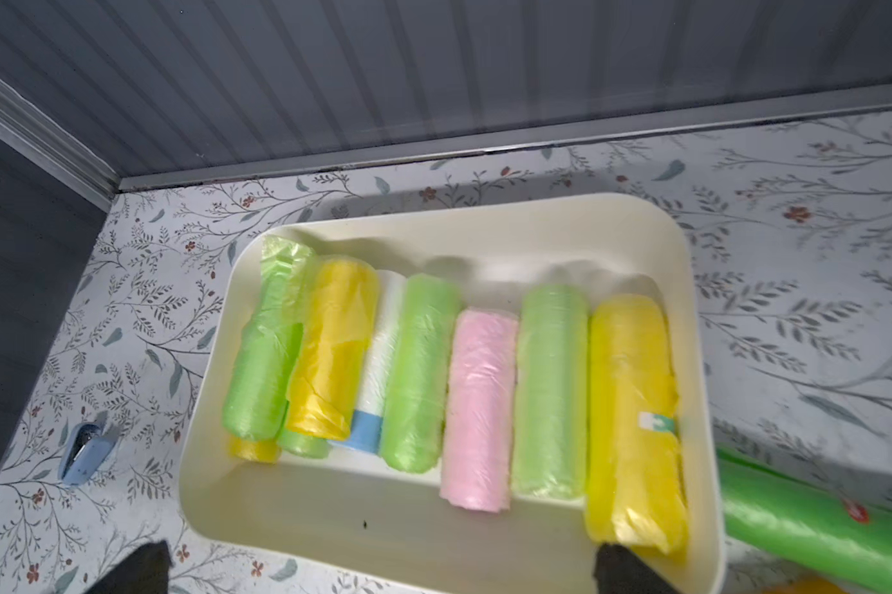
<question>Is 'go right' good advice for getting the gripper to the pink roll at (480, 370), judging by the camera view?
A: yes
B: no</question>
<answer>A</answer>
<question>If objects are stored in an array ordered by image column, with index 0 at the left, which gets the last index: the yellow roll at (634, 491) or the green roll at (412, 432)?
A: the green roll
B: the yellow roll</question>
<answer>B</answer>
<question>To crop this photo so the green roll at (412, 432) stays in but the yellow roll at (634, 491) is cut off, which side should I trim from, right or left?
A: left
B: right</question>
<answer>B</answer>
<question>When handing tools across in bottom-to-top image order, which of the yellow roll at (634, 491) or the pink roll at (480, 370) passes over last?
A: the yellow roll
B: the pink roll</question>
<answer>B</answer>
